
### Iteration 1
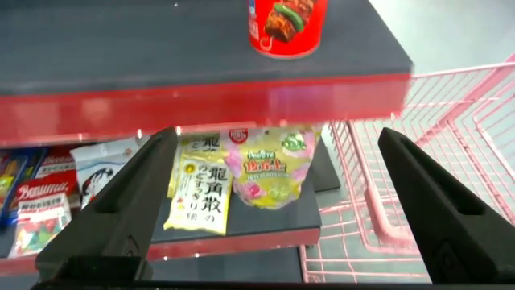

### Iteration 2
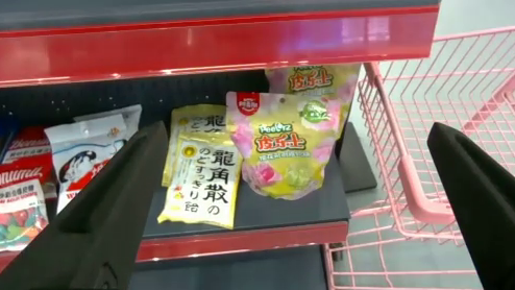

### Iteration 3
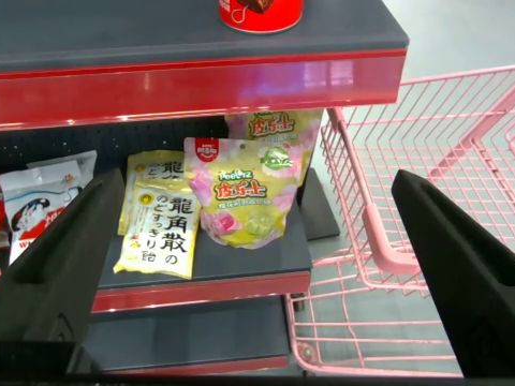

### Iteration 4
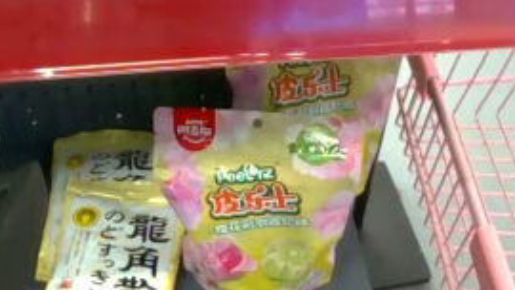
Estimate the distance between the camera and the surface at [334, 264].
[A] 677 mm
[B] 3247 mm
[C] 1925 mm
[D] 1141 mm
A
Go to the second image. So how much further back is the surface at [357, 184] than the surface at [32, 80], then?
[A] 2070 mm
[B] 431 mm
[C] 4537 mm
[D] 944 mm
D
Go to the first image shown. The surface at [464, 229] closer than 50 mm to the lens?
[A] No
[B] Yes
A
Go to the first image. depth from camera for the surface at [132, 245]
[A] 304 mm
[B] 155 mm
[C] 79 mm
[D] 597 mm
C
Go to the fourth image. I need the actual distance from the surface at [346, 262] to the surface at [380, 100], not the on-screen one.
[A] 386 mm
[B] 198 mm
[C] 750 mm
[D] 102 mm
B
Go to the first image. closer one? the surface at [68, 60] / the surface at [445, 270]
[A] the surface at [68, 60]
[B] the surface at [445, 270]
B
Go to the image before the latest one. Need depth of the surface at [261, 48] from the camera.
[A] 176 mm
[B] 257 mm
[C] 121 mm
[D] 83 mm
B
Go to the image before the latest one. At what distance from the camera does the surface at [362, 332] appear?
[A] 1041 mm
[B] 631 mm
A
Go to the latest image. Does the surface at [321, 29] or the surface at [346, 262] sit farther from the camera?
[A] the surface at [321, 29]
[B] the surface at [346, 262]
B
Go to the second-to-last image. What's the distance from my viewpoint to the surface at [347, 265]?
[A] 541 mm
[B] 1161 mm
B
